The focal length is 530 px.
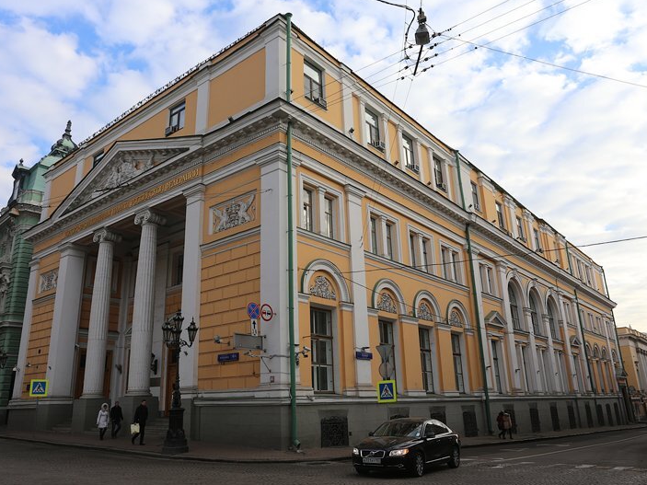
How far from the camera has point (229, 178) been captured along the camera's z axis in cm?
2051

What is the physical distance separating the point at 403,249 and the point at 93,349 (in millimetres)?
15071

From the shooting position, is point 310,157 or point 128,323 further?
point 128,323

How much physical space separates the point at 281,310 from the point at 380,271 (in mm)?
6646

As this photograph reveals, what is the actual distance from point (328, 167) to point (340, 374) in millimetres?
7826

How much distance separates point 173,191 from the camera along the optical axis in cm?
2252

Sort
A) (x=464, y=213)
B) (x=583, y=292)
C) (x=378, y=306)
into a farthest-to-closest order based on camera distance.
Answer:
(x=583, y=292) → (x=464, y=213) → (x=378, y=306)

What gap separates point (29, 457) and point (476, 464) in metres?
12.1

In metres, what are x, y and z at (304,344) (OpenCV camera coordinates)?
(-0.65, 3.39, 17.63)

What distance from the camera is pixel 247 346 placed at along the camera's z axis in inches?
636

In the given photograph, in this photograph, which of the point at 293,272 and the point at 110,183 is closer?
the point at 293,272

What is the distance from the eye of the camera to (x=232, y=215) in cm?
1996

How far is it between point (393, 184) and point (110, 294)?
16.2m

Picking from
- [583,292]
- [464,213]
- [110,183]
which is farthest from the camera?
[583,292]

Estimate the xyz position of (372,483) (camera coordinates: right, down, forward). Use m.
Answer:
(0.94, 4.68, 10.41)

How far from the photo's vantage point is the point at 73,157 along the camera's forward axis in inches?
1228

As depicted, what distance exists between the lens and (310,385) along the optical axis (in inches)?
687

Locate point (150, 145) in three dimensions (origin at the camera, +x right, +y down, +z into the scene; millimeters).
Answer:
(-7823, -4371, 23624)

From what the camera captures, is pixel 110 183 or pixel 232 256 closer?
pixel 232 256

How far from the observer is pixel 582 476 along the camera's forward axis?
1173 cm

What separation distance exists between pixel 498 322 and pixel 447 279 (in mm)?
6225

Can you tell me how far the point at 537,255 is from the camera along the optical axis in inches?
1588

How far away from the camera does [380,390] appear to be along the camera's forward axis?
55.8 ft
